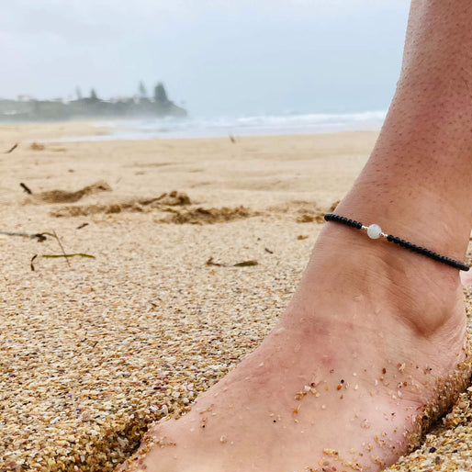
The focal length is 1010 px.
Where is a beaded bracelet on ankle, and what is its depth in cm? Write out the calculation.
Position in the image: (396, 240)
Endpoints: (326, 214), (467, 269)
Size in the image = sqrt((467 - 326)^2 + (269 - 214)^2) = 151 px
Physical size: about 7.3 cm
Distance from the camera = focal length * physical size / size in the image = 1010 * 7.3 / 151 = 48.8 cm
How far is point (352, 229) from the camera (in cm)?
49.3
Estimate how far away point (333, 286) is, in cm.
48.7
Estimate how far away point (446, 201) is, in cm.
48.4
